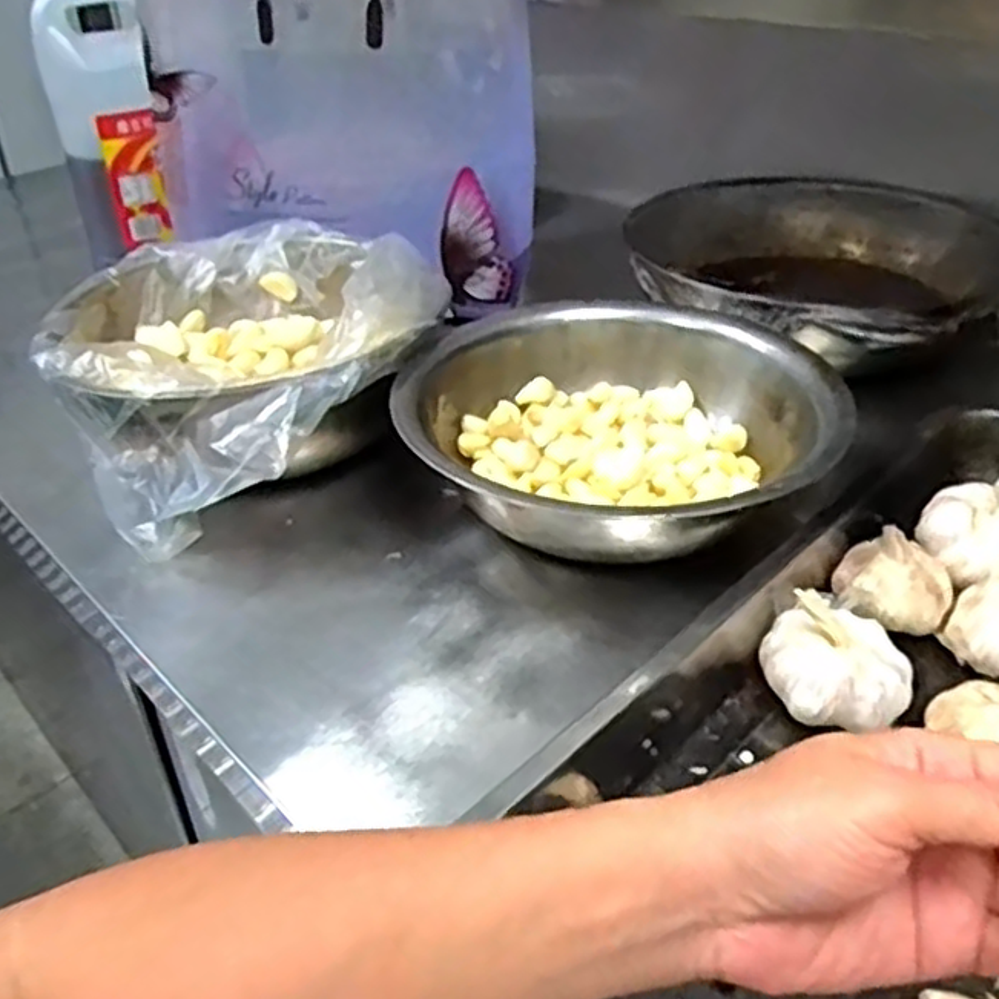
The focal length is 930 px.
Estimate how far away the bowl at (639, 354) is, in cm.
61.7
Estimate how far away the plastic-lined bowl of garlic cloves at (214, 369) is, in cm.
71.3
